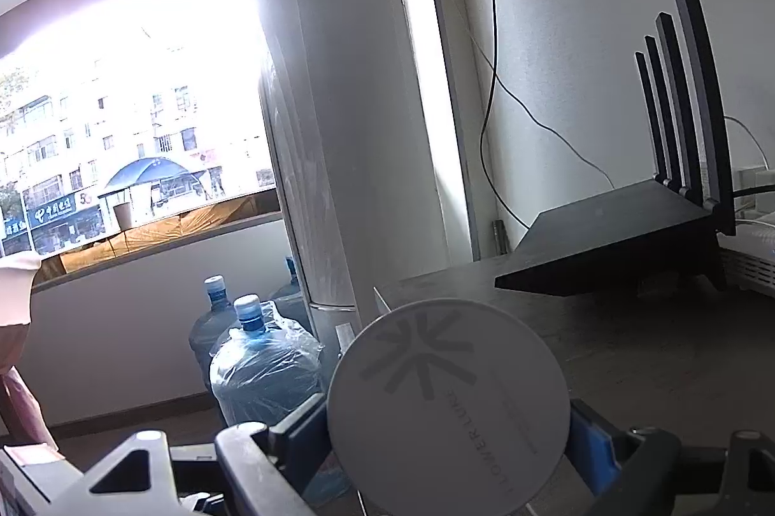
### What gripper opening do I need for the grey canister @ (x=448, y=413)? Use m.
about 0.064 meters

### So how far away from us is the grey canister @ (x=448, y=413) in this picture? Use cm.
about 12.1 centimeters

